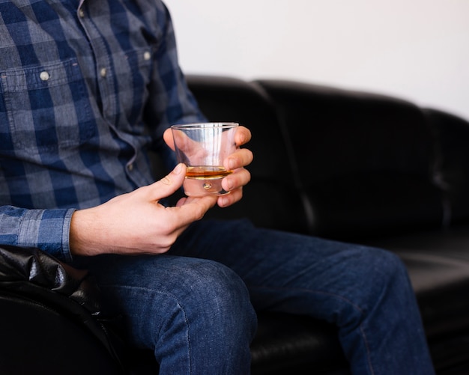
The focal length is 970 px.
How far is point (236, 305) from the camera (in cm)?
113.9
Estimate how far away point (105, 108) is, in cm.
132.6
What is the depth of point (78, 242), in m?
1.159
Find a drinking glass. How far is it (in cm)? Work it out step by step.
Pixel: (204, 155)
Opposite edges: (203, 195), (205, 123)
Size in pixels = √((205 − 203)² + (195 − 123)²) = 72 px
Real size ≈ 8.8 cm
Depth = focal length × real size / size in pixels = 970 × 8.8 / 72 = 118.6 cm
